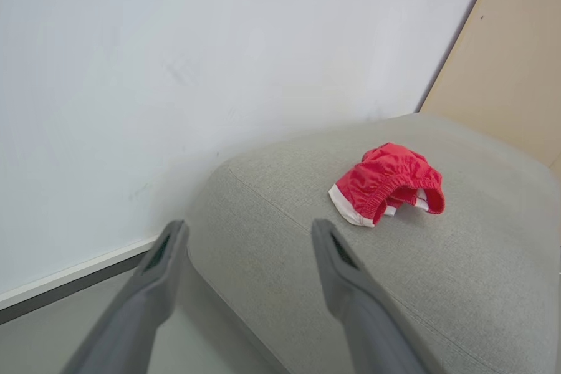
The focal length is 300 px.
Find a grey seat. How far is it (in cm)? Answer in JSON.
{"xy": [462, 263], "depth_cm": 39.3}
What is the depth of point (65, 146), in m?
0.459
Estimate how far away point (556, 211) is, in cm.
62.3
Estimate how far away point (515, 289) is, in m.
0.379
